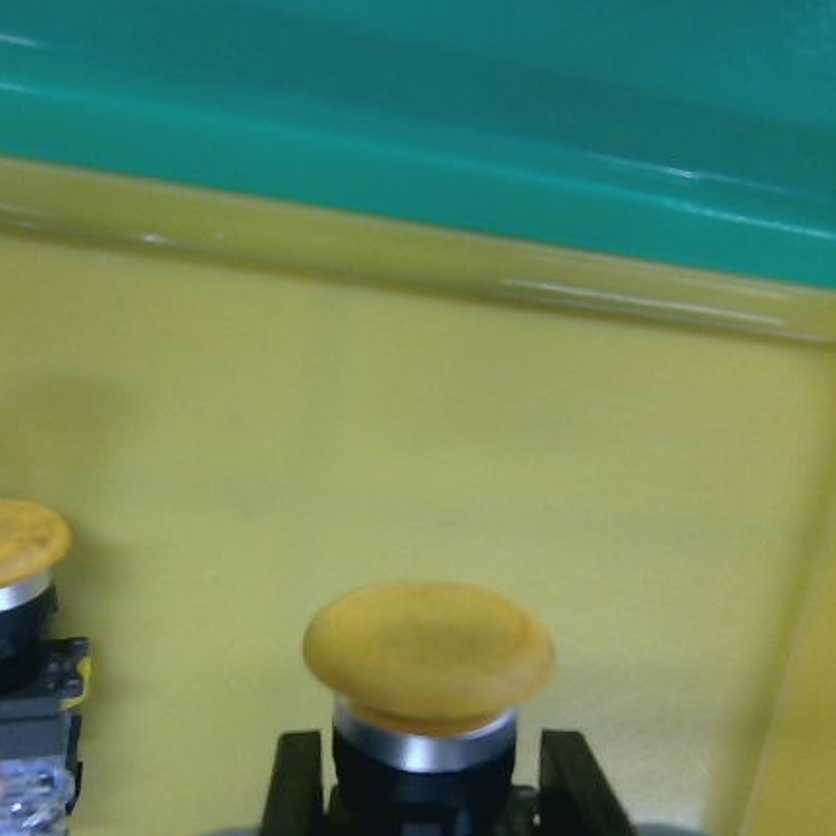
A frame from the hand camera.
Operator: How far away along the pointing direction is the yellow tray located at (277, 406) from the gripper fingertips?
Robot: 7.2 cm
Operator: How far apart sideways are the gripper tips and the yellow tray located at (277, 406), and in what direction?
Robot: 3.4 cm to the left
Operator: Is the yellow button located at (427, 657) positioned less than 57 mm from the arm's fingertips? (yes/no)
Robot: yes
